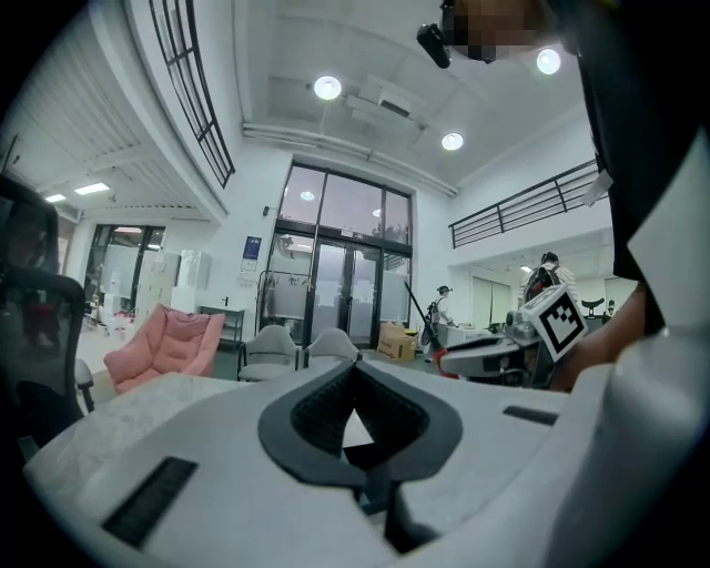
The estimated depth of the spot at pixel <316, 181> from the camera is 12.6 feet.
The estimated depth of the spot at pixel <418, 260> from the camera is 13.7 feet.
The estimated depth of the spot at pixel <501, 302> from the camera is 16.9 feet.
The estimated depth of the spot at pixel <487, 283> from the camera is 16.3 feet.
The estimated depth of the spot at pixel <437, 232> from the camera is 14.8 feet.
The estimated depth of the spot at pixel <404, 323> from the camera is 14.0 feet.
